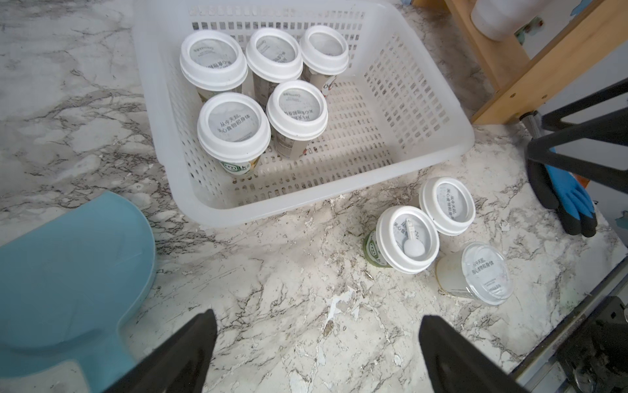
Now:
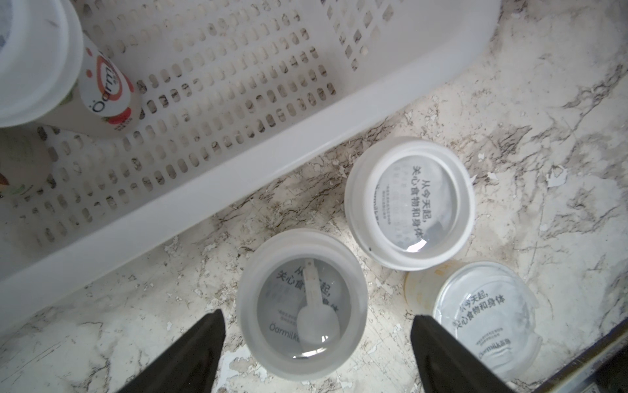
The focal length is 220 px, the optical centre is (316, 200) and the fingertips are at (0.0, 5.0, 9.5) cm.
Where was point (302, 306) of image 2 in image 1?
[405, 240]
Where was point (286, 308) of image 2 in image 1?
[398, 240]
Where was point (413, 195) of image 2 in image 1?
[447, 201]
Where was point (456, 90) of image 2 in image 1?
[449, 174]
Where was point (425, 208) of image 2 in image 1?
[453, 208]
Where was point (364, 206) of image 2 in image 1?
[430, 198]
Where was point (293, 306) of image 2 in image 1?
[402, 238]
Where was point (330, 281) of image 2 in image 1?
[417, 230]
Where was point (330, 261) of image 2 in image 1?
[419, 218]
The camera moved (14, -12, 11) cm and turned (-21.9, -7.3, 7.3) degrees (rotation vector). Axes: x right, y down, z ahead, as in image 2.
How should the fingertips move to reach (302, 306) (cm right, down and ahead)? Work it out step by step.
Match in image 1: (405, 240)
Lens distortion: small
Corrected for the turn = (405, 240) rotated by (21.9, 7.3, -7.3) degrees = (441, 140)
Shift in y = 140 - 306 = -166 px
Pixels from centre = 140 - 200 = -60 px
Depth = (focal length * move down - pixels from centre * move ahead) / shift = (220 * (-12) - (-60) * 11) / (-166) = (-2640 - (-660)) / (-166) = -1980 / (-166) = 11.9 cm
Right of the camera: about -0.8 cm
Down from the camera: about 5.4 cm
Offset = (right, down, depth) - fingertips = (-0.8, 5.4, 11.9) - (0.0, 5.0, 9.5) = (-0.8, 0.4, 2.4) cm
Between the fingers? no
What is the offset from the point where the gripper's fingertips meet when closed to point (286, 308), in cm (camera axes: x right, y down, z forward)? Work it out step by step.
Match in image 1: (398, 240)
Lens distortion: small
Corrected for the turn = (398, 240) rotated by (21.9, 7.3, -7.3) degrees = (433, 141)
Shift in y = 141 - 308 = -167 px
Pixels from centre = 141 - 200 = -59 px
Depth = (focal length * move down - pixels from centre * move ahead) / shift = (220 * (-12) - (-59) * 11) / (-167) = (-2640 - (-649)) / (-167) = -1991 / (-167) = 11.9 cm
Right of the camera: about -1.6 cm
Down from the camera: about 5.5 cm
Offset = (right, down, depth) - fingertips = (-1.6, 5.5, 11.9) - (0.0, 5.0, 9.5) = (-1.6, 0.5, 2.4) cm
Between the fingers? no
